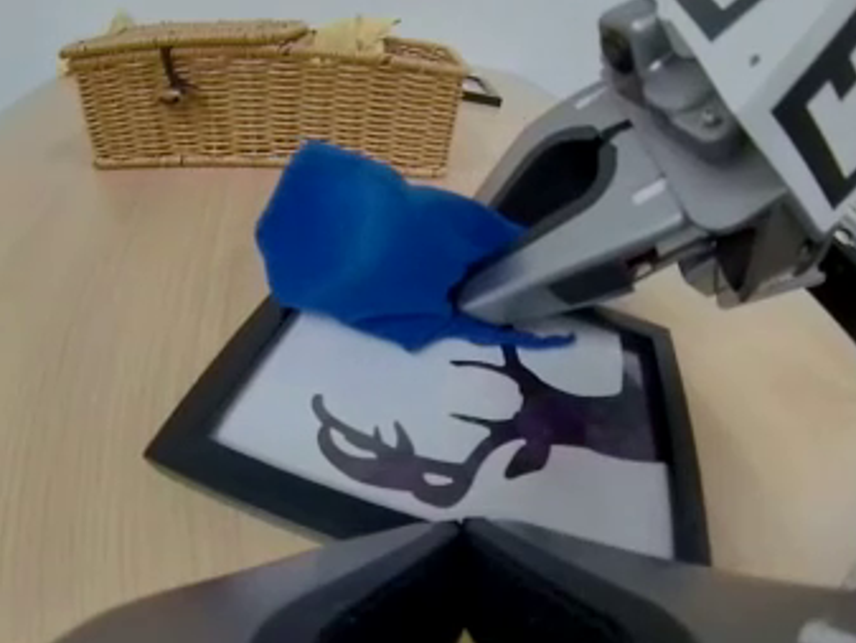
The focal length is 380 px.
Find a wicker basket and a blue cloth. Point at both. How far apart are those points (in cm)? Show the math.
Wicker basket: pixel (168, 92), depth ≈ 20.6 cm
Blue cloth: pixel (372, 250), depth ≈ 13.3 cm
Offset across the image ≈ 22.0 cm
Depth offset = 20.6 − 13.3 = 7.3 cm
Total distance = √(offset across the image² + depth offset²) = √(22.0² + 7.3²) = 23.2 cm
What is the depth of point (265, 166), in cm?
26.7
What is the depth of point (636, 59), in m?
0.099
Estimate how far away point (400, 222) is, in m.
0.133
